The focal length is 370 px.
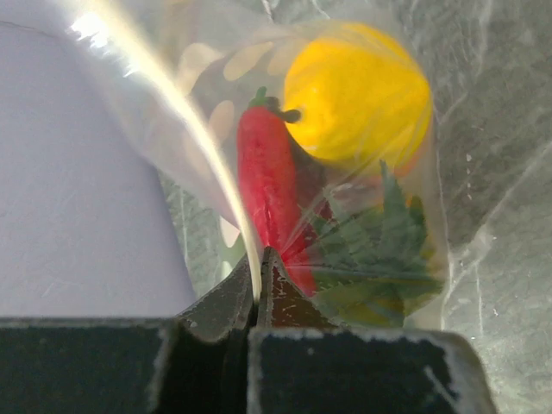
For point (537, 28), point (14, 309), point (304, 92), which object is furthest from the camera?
point (14, 309)

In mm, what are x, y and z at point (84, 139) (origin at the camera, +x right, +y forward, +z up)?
(-273, 533, 97)

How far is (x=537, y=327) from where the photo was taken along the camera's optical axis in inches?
10.39

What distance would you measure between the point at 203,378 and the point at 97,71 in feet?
2.137

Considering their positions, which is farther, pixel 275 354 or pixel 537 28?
pixel 537 28

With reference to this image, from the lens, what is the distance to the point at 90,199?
0.508 meters

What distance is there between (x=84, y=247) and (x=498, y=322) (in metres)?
0.465

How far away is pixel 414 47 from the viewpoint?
299mm

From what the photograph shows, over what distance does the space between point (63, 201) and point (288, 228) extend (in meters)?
0.435

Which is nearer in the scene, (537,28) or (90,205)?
(537,28)

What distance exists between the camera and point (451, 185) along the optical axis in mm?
292

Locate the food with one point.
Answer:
(265, 181)

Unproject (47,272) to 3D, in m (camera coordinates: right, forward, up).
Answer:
(-0.273, 0.442, -0.078)

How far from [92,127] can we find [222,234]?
0.261 m

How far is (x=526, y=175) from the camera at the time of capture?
10.16 inches

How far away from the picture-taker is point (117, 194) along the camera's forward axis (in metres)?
0.538

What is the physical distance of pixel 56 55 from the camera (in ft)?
1.798

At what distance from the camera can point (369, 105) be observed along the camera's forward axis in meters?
0.166
